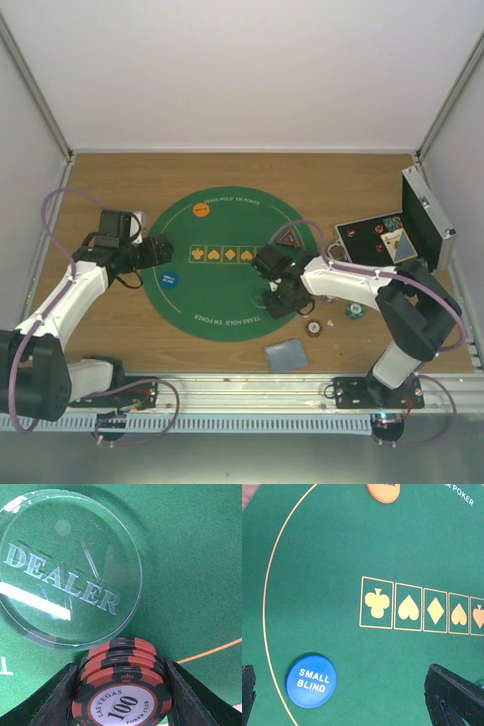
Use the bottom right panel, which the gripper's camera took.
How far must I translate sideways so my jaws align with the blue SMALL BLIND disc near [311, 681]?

2.5 cm to the left, approximately.

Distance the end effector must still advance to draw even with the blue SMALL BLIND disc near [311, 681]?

6.5 cm or so.

